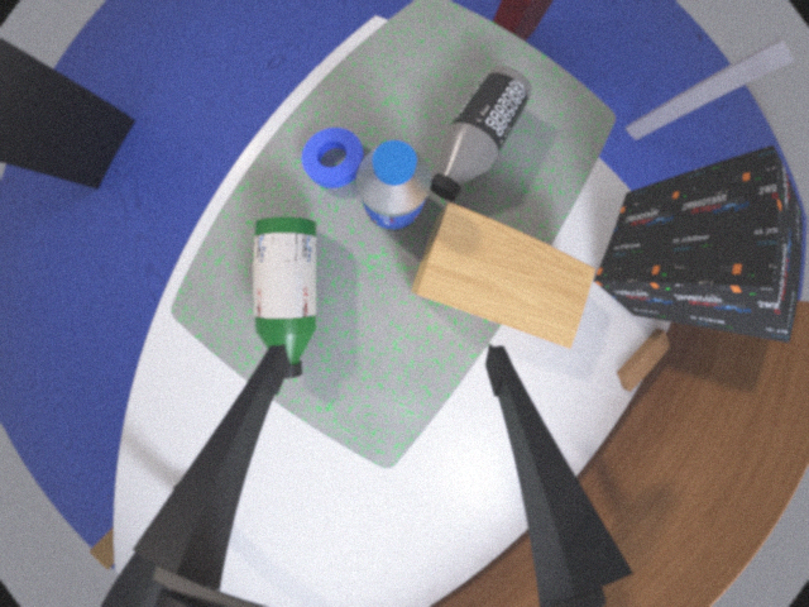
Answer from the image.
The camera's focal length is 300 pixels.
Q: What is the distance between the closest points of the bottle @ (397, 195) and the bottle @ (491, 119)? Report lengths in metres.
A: 0.007
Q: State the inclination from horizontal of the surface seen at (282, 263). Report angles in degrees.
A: 16
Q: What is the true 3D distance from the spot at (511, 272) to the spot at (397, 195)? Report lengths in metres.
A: 0.118
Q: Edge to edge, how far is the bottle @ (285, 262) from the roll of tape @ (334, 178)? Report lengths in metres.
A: 0.045
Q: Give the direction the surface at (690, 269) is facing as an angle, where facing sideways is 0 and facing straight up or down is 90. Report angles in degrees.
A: 0
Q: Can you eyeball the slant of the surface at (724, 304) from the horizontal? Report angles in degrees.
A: 90
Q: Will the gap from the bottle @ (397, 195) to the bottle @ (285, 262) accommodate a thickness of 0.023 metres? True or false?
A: True.
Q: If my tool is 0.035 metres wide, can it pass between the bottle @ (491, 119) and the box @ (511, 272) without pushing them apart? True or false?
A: False.
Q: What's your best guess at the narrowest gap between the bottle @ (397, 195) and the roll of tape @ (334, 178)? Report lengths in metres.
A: 0.021
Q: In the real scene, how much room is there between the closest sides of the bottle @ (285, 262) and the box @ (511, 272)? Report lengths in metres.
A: 0.094
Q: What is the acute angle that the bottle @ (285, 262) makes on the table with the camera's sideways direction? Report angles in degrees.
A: 89
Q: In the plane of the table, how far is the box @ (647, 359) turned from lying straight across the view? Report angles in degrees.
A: 36
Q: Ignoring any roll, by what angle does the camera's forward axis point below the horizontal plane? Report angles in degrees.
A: 85
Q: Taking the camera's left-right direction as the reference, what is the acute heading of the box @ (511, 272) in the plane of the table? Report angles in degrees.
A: 19
